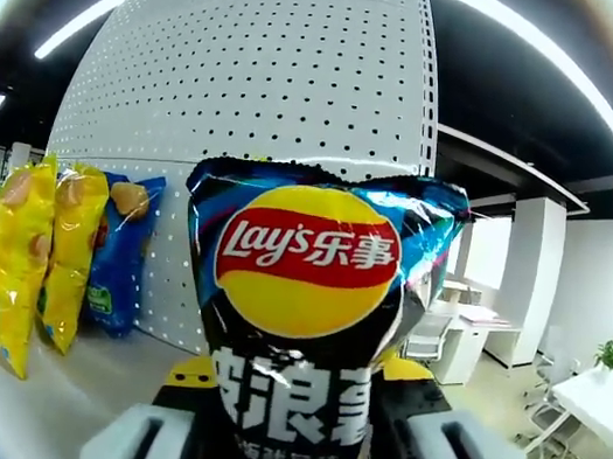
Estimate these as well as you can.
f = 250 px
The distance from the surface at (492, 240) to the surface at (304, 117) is 208 inches.
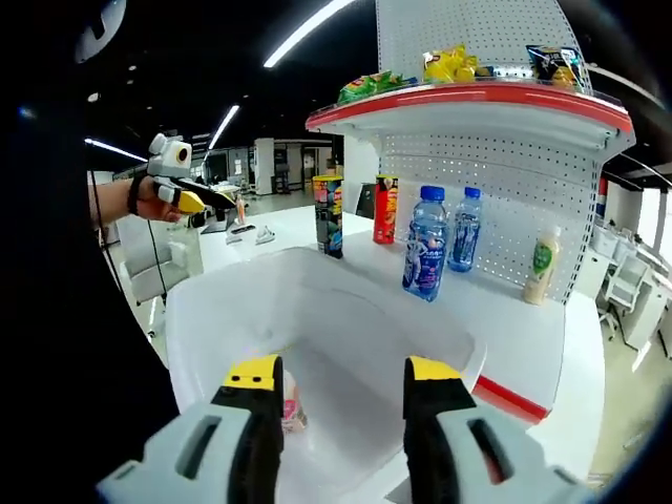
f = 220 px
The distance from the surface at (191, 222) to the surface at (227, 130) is 112 inches.
